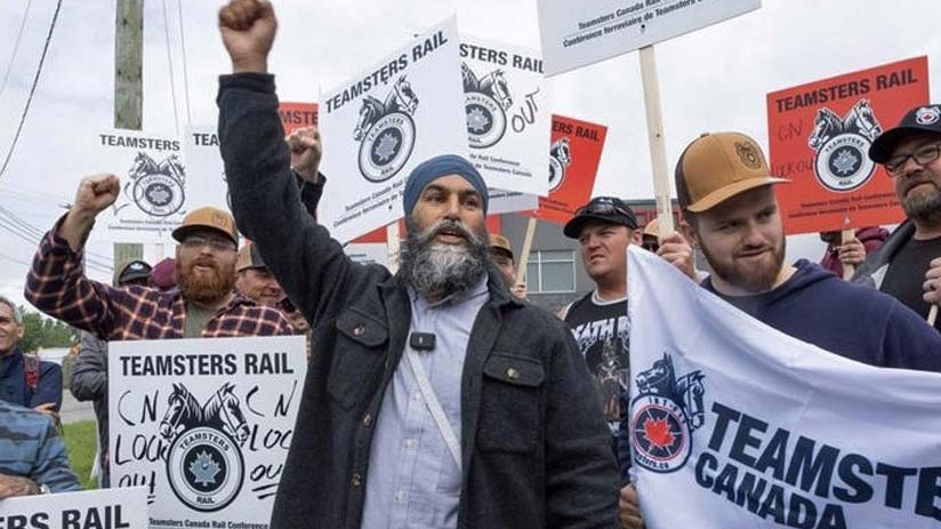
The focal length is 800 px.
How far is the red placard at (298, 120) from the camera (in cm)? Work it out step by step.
Endpoints: (279, 115), (317, 115)
Actual size ≈ 29.4 cm
Size in the image = 317 − 279 = 38 px
Distance = focal length × actual size / size in the image = 800 × 29.4 / 38 = 618.9 cm
